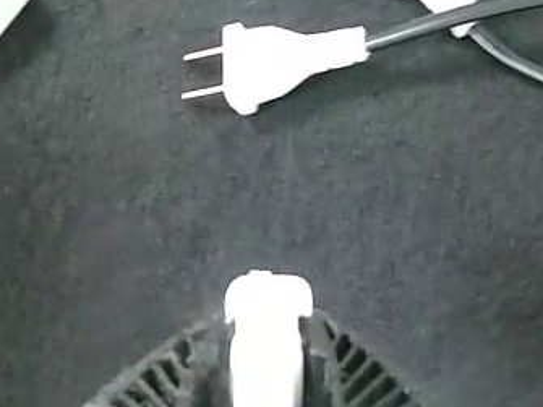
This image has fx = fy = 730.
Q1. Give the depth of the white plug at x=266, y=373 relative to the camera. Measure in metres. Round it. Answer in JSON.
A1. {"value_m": 0.12}

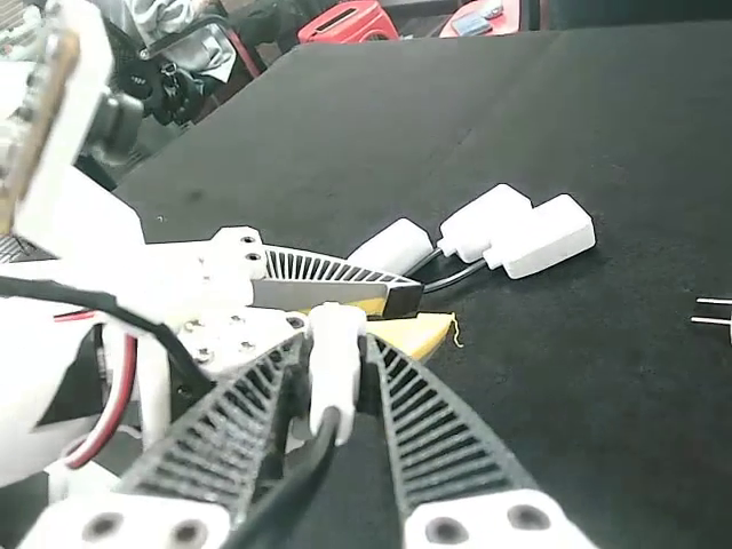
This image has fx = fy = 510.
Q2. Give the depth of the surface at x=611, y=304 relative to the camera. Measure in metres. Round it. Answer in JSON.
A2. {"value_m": 0.24}

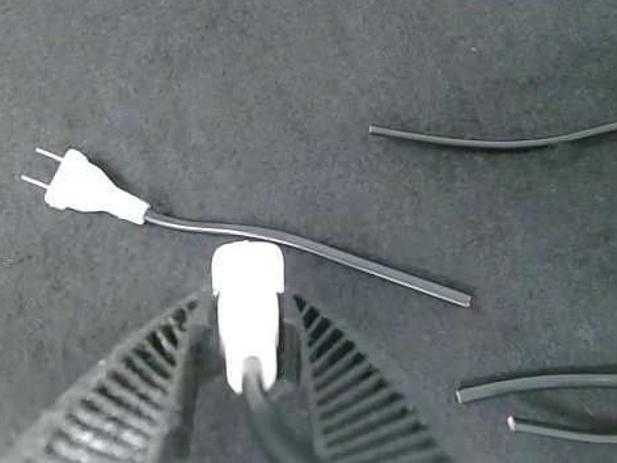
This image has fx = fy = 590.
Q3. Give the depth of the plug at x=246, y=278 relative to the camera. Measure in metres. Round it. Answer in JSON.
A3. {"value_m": 0.13}

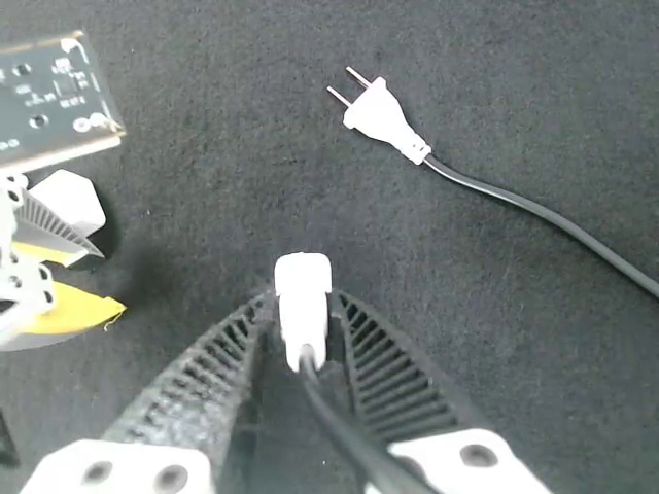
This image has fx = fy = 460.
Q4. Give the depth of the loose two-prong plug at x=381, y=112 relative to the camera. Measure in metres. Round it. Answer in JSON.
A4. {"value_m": 0.21}

